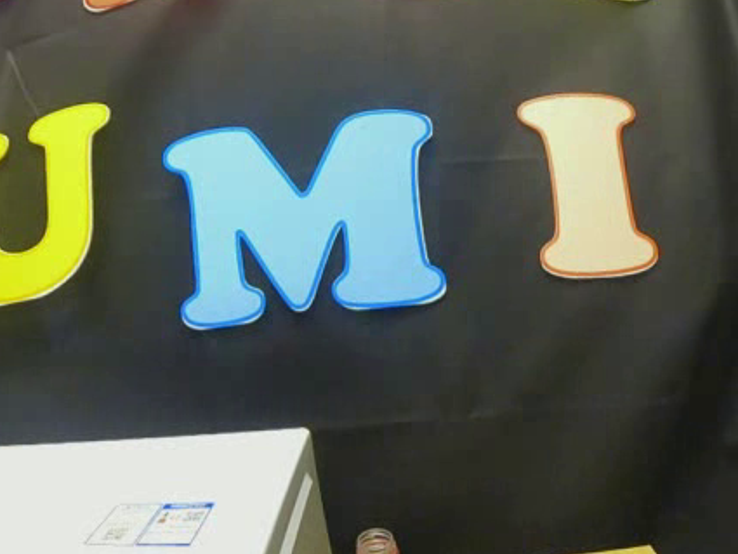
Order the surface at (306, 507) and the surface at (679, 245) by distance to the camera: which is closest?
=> The surface at (306, 507).
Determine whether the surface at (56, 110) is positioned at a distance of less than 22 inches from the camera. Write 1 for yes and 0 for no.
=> 0
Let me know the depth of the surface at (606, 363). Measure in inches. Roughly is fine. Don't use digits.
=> Twenty-seven inches.
